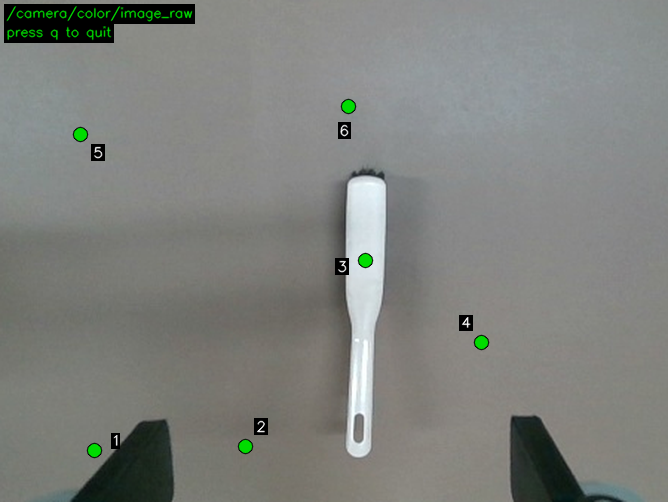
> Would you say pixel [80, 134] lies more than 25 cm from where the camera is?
yes
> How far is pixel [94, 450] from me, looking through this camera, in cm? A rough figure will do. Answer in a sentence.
Pixel [94, 450] is at a depth of 69 cm.
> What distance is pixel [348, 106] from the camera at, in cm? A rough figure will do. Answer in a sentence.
From the viewpoint of this photo, pixel [348, 106] is 59 cm away.
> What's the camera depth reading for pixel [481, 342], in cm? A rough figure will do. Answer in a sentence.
Pixel [481, 342] lies at roughly 62 cm from the camera.
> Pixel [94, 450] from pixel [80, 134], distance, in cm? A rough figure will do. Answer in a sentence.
From pixel [94, 450] to pixel [80, 134] it is 36 cm.
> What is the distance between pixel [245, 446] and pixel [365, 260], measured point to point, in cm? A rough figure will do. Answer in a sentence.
In the real scene, pixel [245, 446] and pixel [365, 260] are separated by 27 cm, point to point.
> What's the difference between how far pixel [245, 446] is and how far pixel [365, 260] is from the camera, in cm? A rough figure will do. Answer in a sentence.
Subtracting the depth of pixel [365, 260] from that of pixel [245, 446] gives 10 cm.
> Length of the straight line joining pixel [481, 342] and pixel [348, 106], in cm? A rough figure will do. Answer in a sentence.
distance from pixel [481, 342] to pixel [348, 106] is roughly 29 cm
